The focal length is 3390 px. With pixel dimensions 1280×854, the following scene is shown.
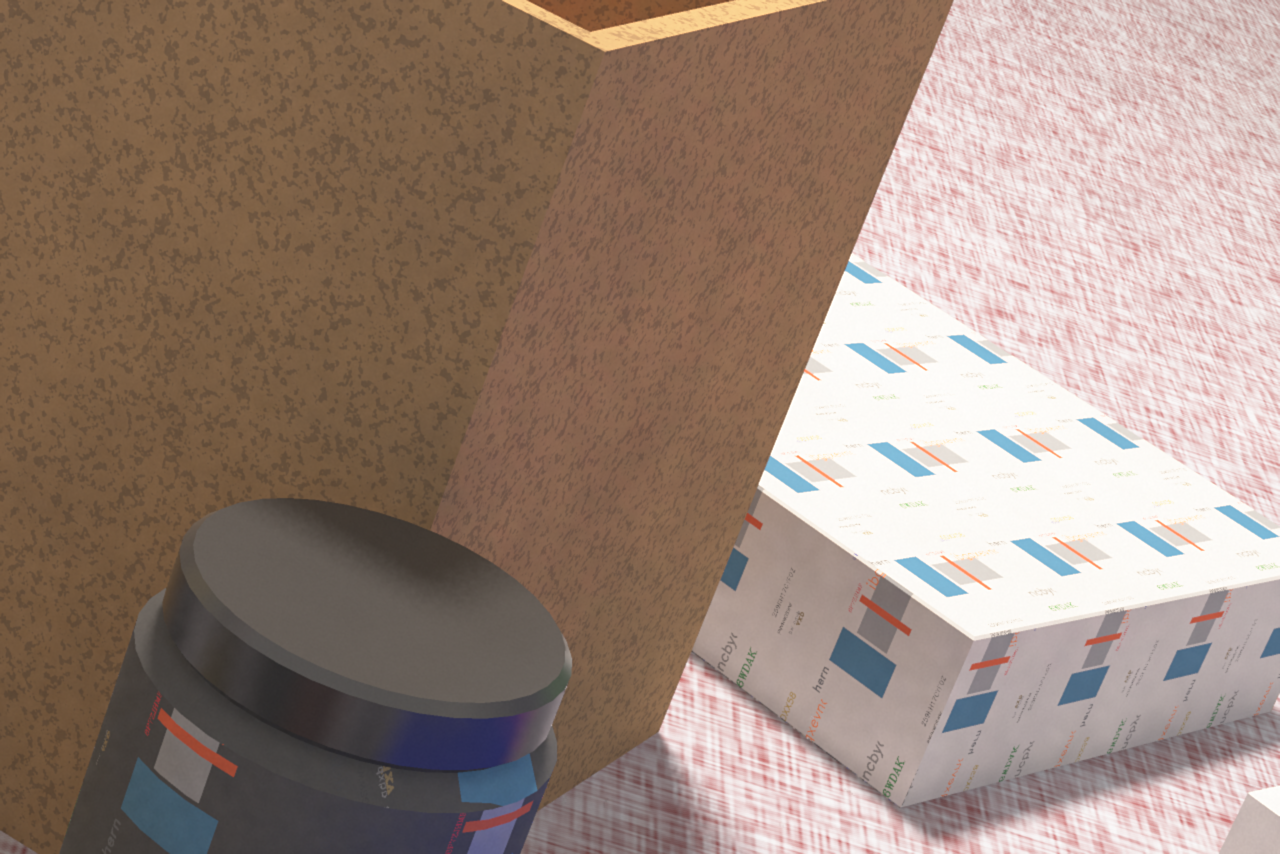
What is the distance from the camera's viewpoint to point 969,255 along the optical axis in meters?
1.383

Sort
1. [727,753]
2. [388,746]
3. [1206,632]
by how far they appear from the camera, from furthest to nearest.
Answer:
[1206,632]
[727,753]
[388,746]

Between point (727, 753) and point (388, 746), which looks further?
point (727, 753)

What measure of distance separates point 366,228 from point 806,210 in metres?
0.157

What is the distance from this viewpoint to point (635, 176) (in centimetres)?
68.8

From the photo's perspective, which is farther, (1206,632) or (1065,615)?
(1206,632)

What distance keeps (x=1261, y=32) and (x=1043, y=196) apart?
1.760 feet

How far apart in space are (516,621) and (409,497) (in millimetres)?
53

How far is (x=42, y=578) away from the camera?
725 mm

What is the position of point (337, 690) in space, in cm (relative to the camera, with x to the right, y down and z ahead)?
(-5.3, 4.6, 59.4)

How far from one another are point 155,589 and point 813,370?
355 mm

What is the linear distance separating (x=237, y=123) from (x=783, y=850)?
0.274m

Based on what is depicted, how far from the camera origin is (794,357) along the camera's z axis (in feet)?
2.774

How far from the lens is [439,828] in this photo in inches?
23.89

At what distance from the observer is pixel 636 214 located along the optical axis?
0.699 metres

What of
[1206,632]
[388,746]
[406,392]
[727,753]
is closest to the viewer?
[388,746]

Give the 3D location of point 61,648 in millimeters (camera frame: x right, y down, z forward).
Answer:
(-124, 47, 726)

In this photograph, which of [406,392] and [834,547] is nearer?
[406,392]

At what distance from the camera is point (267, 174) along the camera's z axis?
0.680 metres

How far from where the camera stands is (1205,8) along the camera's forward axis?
199.5cm

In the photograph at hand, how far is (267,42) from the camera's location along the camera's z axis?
0.674 m

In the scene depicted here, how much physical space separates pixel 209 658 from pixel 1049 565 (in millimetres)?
397

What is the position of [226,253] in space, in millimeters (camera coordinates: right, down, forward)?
(-84, -35, 688)
